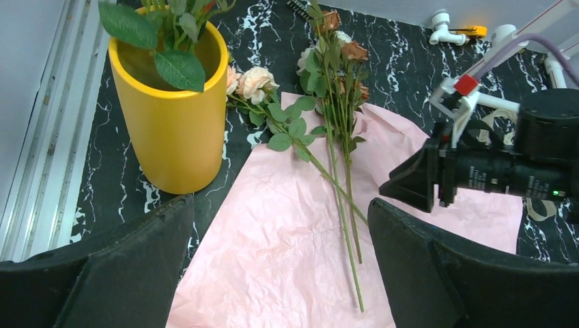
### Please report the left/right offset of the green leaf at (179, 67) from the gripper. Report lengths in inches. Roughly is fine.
left: 3 inches

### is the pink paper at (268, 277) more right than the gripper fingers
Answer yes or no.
no

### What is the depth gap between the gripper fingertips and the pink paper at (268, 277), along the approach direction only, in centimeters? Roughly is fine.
8 centimeters

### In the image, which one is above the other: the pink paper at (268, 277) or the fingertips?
the fingertips

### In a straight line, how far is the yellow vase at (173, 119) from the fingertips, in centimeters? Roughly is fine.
14 centimeters

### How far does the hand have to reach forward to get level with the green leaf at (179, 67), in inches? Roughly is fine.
5 inches

